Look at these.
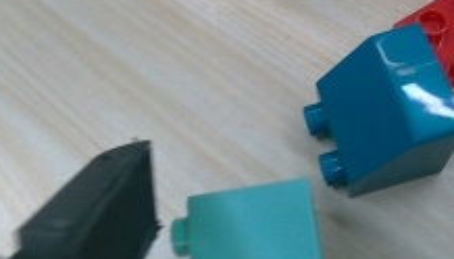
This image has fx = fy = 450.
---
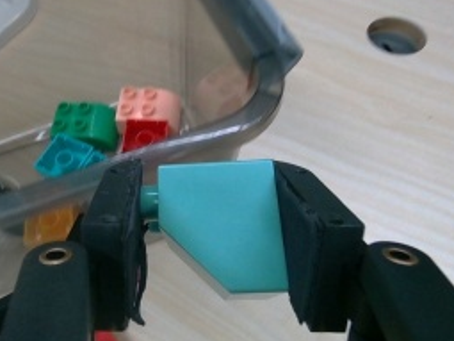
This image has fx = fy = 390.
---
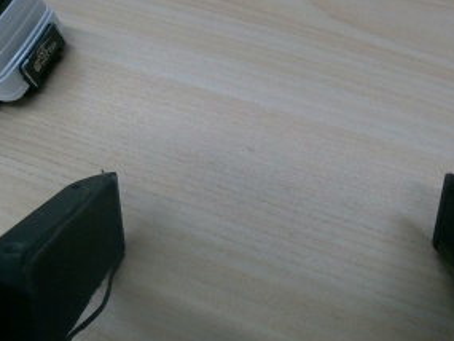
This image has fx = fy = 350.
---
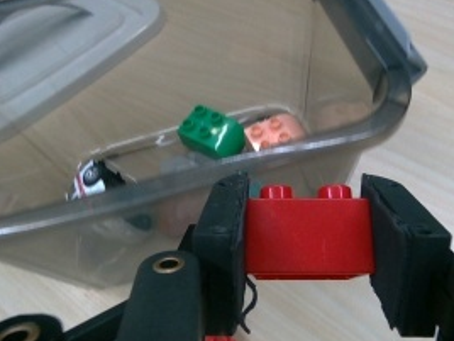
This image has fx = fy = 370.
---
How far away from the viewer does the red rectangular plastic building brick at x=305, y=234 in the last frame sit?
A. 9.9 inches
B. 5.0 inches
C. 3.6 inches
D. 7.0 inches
C
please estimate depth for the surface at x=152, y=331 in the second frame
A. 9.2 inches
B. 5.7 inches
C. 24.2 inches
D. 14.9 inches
A
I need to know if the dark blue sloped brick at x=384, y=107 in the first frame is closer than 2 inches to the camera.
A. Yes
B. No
B
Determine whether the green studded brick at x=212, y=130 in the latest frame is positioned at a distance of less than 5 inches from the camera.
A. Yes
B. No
B
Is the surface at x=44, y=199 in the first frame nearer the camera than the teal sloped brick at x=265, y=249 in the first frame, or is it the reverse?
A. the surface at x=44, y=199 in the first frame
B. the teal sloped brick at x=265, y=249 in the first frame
B
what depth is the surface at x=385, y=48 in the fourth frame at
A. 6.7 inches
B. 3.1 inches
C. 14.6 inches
A
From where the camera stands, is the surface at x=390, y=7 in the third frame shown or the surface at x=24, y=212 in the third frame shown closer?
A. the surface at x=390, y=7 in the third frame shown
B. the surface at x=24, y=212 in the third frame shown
B
